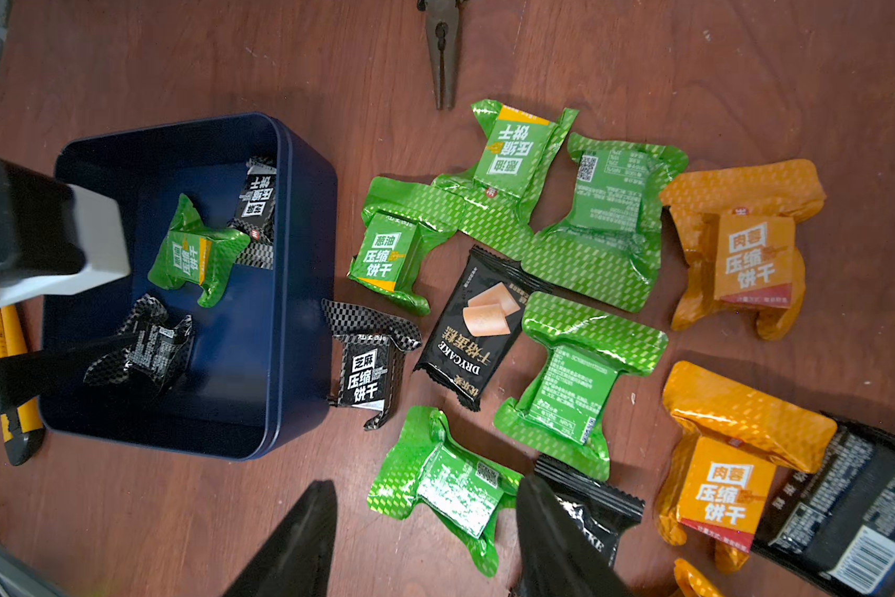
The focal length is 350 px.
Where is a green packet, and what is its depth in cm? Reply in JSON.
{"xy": [598, 346], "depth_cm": 19.1}
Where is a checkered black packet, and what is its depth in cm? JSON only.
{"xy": [377, 335], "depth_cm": 21.7}
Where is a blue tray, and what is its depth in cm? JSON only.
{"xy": [247, 401], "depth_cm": 25.6}
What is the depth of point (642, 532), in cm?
19.1
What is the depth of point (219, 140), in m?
0.241
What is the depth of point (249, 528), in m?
0.259
